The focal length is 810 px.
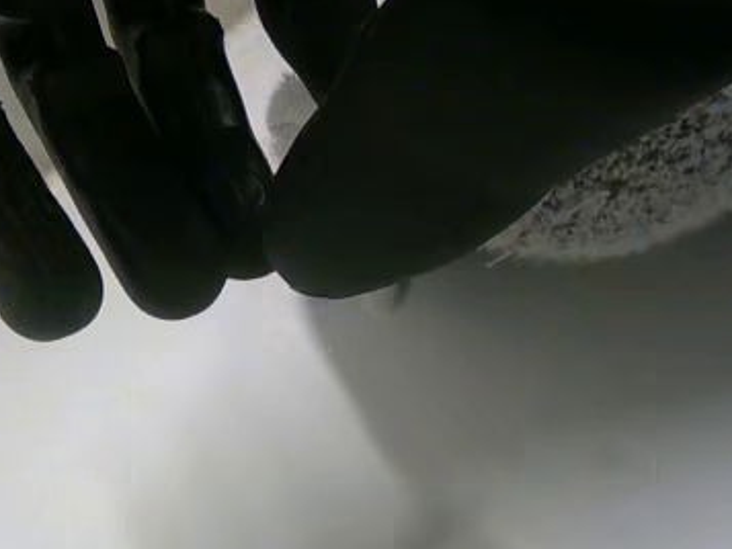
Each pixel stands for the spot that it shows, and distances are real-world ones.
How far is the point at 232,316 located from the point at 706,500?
223 millimetres

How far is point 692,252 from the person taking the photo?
0.848 ft

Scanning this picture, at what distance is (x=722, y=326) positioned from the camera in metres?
0.232

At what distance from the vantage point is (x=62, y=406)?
1.251ft

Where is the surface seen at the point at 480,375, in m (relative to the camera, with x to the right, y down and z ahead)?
(0.036, 0.032, 0.261)

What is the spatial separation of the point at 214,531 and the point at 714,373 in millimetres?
160

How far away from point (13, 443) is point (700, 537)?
314mm

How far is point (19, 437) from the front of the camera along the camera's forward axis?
0.379m

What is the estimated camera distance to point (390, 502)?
0.780 ft

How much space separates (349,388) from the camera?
0.287 m

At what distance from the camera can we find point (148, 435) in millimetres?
325

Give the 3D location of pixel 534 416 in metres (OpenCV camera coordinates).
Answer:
(0.048, 0.041, 0.238)

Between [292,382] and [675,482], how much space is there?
146 millimetres

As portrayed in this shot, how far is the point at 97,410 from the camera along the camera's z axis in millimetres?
361

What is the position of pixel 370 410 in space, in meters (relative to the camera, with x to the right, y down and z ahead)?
(0.001, 0.046, 0.273)

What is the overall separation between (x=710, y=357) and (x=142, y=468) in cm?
20.7

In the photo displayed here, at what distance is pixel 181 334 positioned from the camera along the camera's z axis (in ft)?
1.233

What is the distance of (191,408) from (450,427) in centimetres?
12.3
